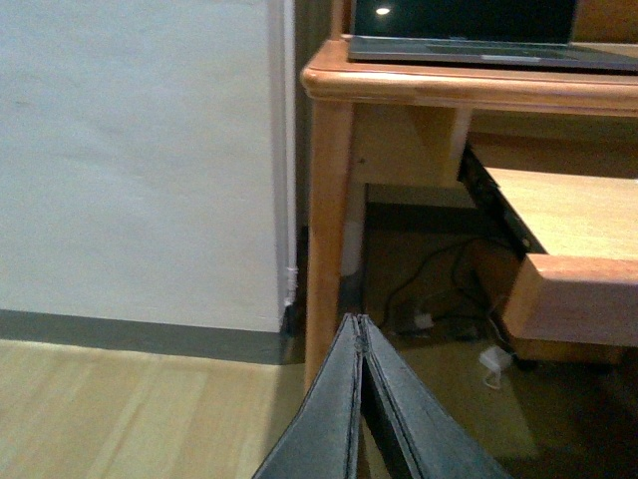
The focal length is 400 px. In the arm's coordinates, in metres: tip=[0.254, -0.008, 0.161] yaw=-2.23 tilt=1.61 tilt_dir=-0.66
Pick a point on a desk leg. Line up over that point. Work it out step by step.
Desk leg: at (331, 115)
Where the gripper would land: (339, 475)
Gap right in the image ≈ 0.003 m
Gap up in the image ≈ 0.306 m
Image right, in the arm's axes = (cos(yaw), sin(yaw)) = (cos(-2.23), sin(-2.23)) = (-0.612, -0.790)
Image up, in the arm's axes = (-sin(yaw), cos(yaw)) = (0.790, -0.612)
Move = gap right * image right + gap up * image up = 0.003 * (-0.612, -0.790) + 0.306 * (0.790, -0.612) = (0.240, -0.190) m
Goal = tip + move = (0.254, -0.008) + (0.240, -0.190) = (0.494, -0.198) m
Distance to move = sqrt(0.240^2 + (-0.190)^2) = 0.306 m
Lined up already (within 0.02 m)? 0.306 >= 0.02, so no
